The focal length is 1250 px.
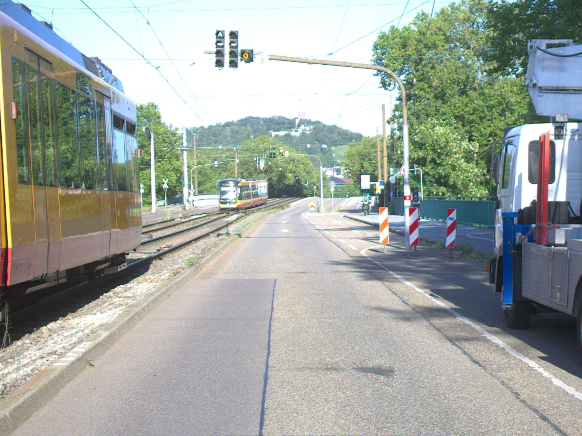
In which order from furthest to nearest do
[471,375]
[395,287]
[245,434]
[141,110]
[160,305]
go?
[141,110] → [395,287] → [160,305] → [471,375] → [245,434]

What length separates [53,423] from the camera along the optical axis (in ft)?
28.1

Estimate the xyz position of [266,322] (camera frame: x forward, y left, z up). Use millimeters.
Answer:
(15006, 296, -1255)

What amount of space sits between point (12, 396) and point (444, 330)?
668 centimetres

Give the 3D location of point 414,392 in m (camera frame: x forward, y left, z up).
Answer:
(9.82, -0.97, -1.37)

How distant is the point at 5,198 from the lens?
12207mm

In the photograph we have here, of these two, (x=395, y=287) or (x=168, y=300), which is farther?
(x=395, y=287)

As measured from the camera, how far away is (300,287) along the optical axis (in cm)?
2083

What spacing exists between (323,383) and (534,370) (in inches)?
83.3

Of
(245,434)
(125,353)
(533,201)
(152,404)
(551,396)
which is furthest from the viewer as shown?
(533,201)

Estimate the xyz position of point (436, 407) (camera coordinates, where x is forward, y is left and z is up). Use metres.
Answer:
(9.19, -1.07, -1.39)

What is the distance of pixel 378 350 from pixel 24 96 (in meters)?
4.46

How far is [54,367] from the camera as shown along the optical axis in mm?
10283

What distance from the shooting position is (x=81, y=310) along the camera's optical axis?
1697 centimetres

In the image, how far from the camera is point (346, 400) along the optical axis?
30.7ft

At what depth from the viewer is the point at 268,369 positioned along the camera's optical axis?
436 inches

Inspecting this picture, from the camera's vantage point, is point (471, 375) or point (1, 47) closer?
point (471, 375)

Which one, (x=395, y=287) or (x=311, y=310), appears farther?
(x=395, y=287)

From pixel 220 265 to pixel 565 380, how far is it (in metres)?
17.3

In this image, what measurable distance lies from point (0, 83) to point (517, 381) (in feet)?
18.9

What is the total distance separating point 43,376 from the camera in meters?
10.0

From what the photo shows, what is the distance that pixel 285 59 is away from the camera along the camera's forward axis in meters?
36.5

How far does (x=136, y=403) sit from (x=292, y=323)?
231 inches
